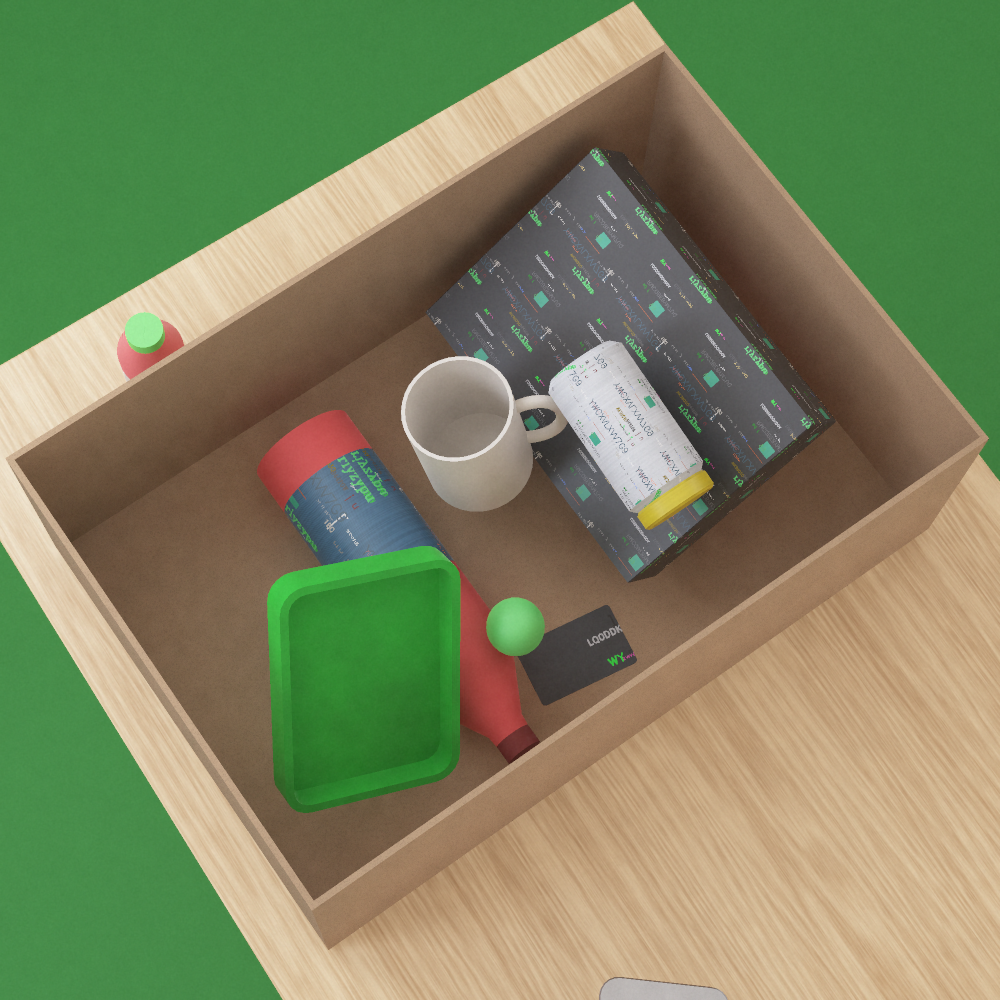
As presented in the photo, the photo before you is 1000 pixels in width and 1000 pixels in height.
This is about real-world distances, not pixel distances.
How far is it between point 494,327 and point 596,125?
0.592 ft

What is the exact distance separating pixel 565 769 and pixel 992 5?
5.730 feet

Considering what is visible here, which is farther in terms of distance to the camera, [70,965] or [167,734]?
[70,965]

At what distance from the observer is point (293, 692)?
65.31 inches

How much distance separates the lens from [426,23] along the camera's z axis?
10.011ft

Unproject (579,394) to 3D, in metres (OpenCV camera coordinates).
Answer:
(0.059, -0.079, 1.662)

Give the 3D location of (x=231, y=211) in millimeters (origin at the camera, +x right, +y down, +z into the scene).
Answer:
(-356, -382, 2956)

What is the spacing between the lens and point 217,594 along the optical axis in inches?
71.64

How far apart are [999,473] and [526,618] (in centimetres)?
132.5

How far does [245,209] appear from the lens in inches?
116.44

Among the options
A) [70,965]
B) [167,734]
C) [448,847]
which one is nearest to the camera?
[448,847]

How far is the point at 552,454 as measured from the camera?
5.846ft

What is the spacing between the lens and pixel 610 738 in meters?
1.725

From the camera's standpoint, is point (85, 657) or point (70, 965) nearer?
point (85, 657)

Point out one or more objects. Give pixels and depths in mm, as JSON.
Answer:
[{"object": "card", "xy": [577, 655], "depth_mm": 1809}, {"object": "box", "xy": [668, 324], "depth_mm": 1730}]

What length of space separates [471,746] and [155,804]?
3.337ft

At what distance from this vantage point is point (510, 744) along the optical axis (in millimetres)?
1728

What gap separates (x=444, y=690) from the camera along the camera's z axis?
170.9cm
